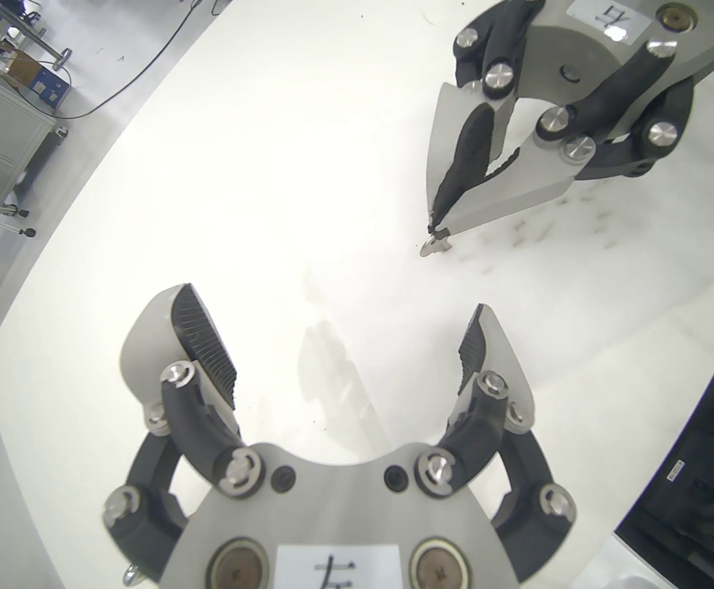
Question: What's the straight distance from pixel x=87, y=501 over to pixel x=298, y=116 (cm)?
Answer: 41.6 cm.

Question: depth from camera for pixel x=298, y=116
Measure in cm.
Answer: 24.6 cm.

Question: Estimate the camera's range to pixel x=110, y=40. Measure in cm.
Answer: 221.3 cm.

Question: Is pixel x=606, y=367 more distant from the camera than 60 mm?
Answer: Yep.

